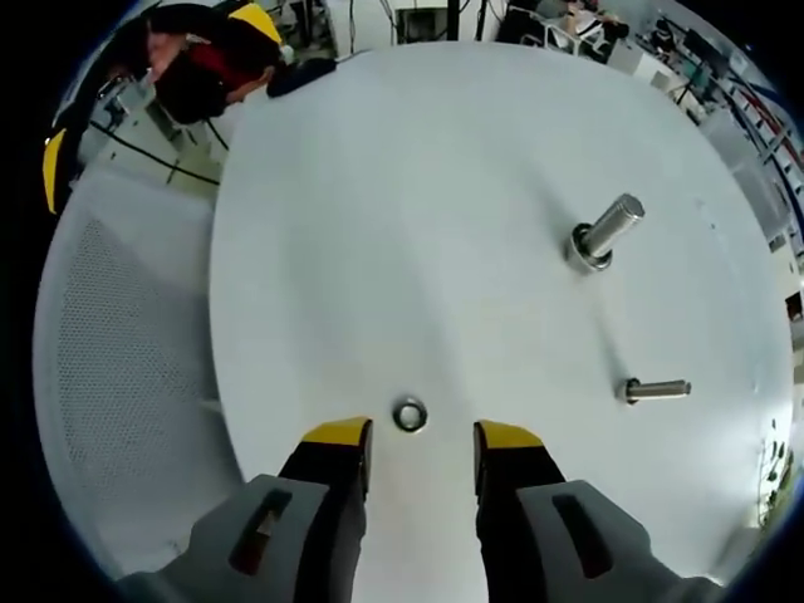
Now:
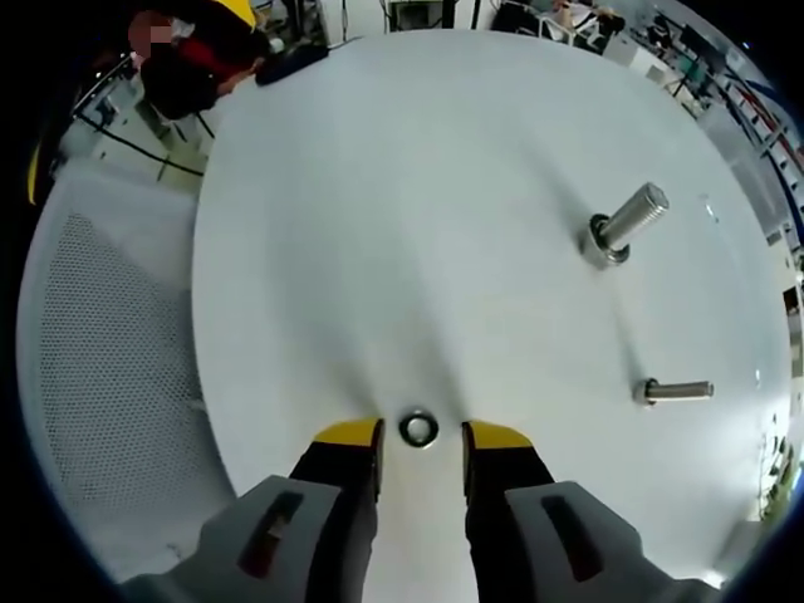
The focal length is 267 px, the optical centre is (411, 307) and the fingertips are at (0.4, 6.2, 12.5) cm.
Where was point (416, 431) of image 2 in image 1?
[407, 417]
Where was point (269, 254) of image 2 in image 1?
[282, 259]
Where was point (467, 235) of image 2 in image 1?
[460, 244]
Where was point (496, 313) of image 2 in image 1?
[485, 315]
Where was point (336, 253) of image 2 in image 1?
[342, 258]
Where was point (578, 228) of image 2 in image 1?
[563, 236]
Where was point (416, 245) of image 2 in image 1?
[414, 252]
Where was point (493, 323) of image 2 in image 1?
[481, 324]
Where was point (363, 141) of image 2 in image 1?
[368, 153]
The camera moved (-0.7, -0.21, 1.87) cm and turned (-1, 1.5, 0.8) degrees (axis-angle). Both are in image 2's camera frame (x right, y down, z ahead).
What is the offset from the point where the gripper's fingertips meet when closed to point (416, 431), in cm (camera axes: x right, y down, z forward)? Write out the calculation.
Match in image 1: (407, 417)
Lens distortion: too large to triangulate
Estimated depth ≈ 12.1 cm
Right of the camera ≈ 0.2 cm
Down from the camera ≈ 6.1 cm
From the fingertips = (right, down, depth) - fingertips = (0.2, 6.1, 12.1) - (0.4, 6.2, 12.5) = (-0.2, -0.1, -0.4) cm
Would closing now pinch that exact spot? yes
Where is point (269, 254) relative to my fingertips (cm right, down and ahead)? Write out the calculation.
Match in image 1: (282, 259)
Lens distortion: too large to triangulate
Estimated depth ≈ 14.9 cm
Right of the camera ≈ -8.9 cm
Down from the camera ≈ -3.3 cm
From the fingertips = (right, down, depth) - fingertips = (-8.9, -3.3, 14.9) - (0.4, 6.2, 12.5) = (-9.3, -9.5, 2.4) cm
Would closing now pinch that exact spot? no
